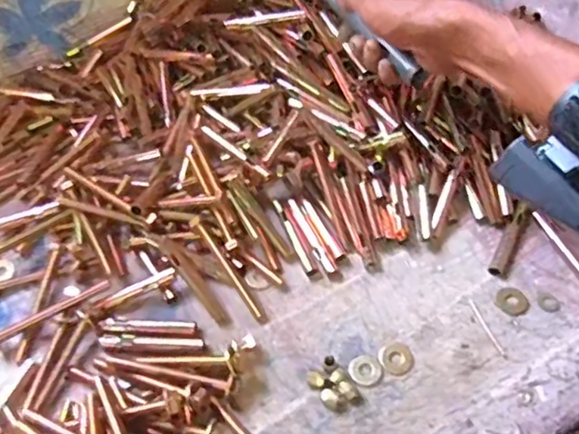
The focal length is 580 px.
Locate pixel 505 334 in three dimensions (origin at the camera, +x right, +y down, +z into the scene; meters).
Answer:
(0.173, 0.094, 0.461)

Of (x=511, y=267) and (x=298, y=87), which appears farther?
(x=298, y=87)

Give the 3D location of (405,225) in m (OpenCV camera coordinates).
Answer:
(0.104, 0.008, 0.517)

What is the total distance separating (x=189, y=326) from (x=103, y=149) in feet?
0.768

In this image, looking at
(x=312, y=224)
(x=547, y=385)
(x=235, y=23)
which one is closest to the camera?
(x=547, y=385)

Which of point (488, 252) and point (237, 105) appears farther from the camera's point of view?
point (237, 105)

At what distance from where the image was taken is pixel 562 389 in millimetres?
424

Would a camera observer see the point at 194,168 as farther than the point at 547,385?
Yes

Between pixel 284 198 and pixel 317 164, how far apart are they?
0.053 meters

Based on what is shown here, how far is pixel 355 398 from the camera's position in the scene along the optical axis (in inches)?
17.21

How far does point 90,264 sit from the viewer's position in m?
0.524

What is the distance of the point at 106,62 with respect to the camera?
643 millimetres

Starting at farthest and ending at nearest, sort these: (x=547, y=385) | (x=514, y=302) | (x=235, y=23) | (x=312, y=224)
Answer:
1. (x=235, y=23)
2. (x=312, y=224)
3. (x=514, y=302)
4. (x=547, y=385)

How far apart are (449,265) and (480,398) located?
0.120 meters

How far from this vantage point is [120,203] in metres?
0.524

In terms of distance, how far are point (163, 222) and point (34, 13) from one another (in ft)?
0.996

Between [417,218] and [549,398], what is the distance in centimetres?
18.0

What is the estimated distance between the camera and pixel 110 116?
0.616 meters

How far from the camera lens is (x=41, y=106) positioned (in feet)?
2.078

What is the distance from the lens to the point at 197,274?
1.619 feet

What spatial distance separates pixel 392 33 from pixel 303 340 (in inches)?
9.97

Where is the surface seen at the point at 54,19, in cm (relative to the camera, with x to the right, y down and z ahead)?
(-26.6, -22.4, 65.3)

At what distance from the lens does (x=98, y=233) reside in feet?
1.728
